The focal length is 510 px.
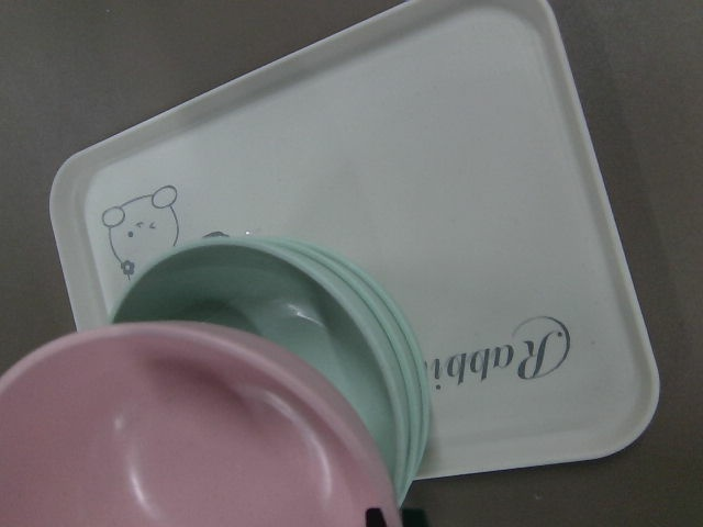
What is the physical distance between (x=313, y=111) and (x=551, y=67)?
117 mm

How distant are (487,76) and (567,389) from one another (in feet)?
0.486

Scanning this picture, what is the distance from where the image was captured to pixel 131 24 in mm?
306

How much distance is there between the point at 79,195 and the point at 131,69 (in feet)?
0.282

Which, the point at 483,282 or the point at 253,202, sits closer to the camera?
the point at 483,282

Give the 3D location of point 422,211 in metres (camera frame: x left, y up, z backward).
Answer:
(-0.034, 0.025, -0.249)

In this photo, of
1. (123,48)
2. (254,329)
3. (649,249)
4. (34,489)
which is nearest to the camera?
(34,489)

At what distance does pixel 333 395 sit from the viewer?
189 millimetres

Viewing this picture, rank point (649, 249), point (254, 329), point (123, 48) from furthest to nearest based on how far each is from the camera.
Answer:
point (123, 48), point (254, 329), point (649, 249)

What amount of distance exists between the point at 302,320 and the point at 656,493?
0.179m

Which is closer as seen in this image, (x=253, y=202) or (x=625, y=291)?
(x=625, y=291)

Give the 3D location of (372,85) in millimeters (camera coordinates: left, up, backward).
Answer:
(-10, 89, -255)

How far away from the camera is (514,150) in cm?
23.3

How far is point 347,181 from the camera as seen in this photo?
0.262 metres

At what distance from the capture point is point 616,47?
218mm

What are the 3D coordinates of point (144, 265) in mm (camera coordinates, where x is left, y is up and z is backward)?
(127, -2, -310)

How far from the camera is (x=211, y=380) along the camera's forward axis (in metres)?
0.199

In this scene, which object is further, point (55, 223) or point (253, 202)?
point (55, 223)

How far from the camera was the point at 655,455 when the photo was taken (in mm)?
220

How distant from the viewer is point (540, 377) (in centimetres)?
23.4

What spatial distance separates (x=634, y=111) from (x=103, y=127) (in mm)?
294

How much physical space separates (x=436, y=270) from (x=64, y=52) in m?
0.277

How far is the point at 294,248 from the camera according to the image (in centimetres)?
26.2
